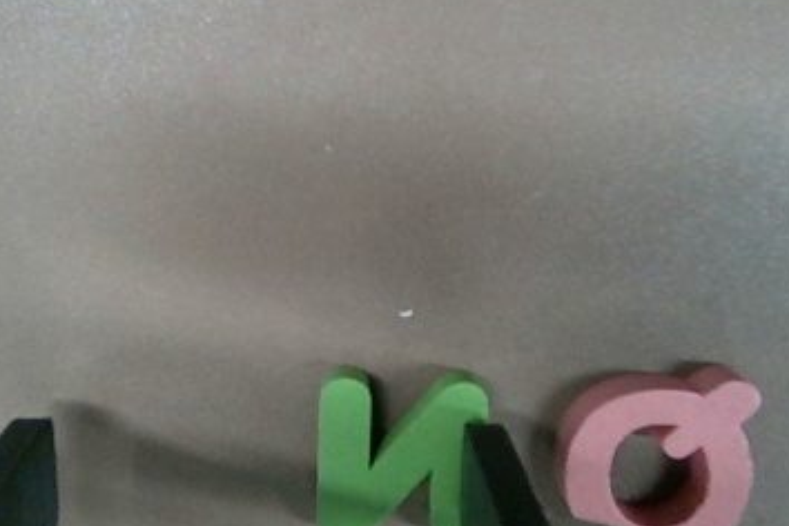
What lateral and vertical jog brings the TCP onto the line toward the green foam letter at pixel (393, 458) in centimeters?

right 2.5; up 1.0

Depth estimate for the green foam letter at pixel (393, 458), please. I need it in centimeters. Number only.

15.4

